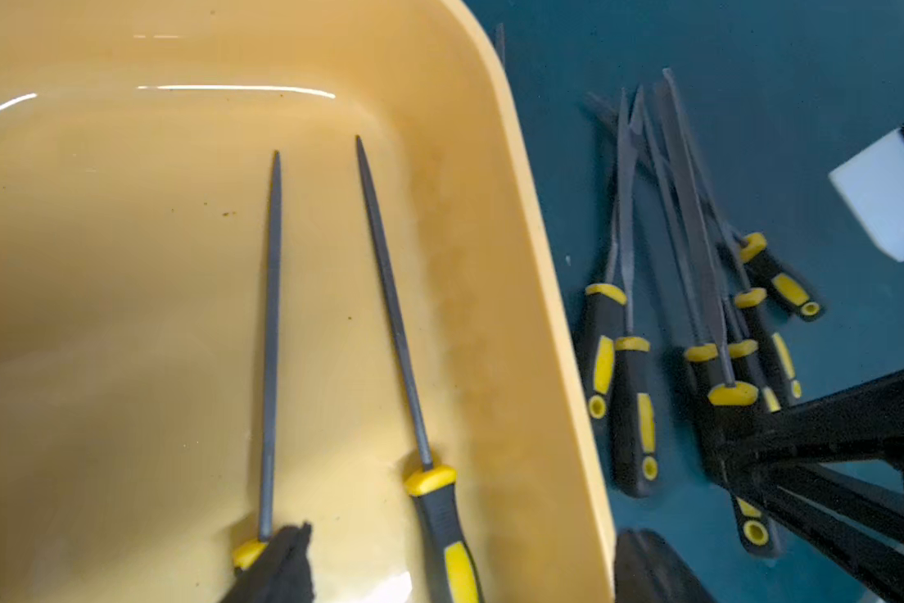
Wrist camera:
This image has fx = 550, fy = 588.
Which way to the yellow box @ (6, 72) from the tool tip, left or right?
Left.
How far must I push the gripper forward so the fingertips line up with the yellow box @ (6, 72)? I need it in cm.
9.7 cm.
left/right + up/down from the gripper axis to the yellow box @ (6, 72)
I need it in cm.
13.1 cm left; 6.1 cm up.
